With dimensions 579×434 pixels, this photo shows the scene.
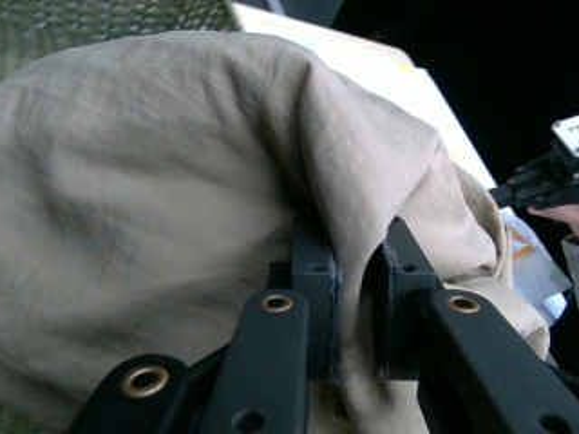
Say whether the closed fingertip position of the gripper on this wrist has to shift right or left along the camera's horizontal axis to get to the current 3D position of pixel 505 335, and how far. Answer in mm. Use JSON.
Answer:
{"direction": "right", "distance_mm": 18}

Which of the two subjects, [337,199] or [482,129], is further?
[482,129]

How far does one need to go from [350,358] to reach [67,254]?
78 millimetres

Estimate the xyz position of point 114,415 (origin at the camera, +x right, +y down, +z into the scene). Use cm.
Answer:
(-2.2, 2.5, 5.1)

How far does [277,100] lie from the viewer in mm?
98

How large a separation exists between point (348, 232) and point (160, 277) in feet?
0.167

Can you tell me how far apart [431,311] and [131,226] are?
7.6 cm

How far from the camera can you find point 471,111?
1.375 m

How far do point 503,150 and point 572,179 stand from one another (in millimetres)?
991

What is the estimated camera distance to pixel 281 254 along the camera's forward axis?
0.107 meters

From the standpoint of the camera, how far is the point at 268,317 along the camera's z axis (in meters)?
0.067

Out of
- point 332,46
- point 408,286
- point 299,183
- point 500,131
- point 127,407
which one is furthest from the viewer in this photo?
point 500,131

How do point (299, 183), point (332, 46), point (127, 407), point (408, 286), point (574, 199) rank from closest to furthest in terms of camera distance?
point (127, 407) < point (408, 286) < point (299, 183) < point (574, 199) < point (332, 46)

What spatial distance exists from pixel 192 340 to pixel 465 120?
1.500 metres

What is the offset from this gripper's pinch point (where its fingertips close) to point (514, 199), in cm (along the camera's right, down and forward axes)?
(26.2, -2.9, 35.6)

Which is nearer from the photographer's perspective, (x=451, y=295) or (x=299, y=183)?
(x=451, y=295)

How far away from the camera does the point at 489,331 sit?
6.2 cm

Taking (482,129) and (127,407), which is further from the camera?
(482,129)

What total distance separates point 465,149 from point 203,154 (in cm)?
73.1

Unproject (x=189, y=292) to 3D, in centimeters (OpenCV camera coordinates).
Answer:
(-2.6, 2.0, 10.4)

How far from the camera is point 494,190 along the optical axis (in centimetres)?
48.5

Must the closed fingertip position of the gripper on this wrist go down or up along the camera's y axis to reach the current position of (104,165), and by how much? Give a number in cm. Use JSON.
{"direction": "up", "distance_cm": 2.1}

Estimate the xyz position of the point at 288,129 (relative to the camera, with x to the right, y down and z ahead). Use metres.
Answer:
(0.000, -0.022, 0.099)

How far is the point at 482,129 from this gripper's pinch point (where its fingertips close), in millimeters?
1443

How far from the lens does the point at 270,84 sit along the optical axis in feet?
0.323

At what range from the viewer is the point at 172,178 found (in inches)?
4.30

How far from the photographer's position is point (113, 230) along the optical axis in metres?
0.104
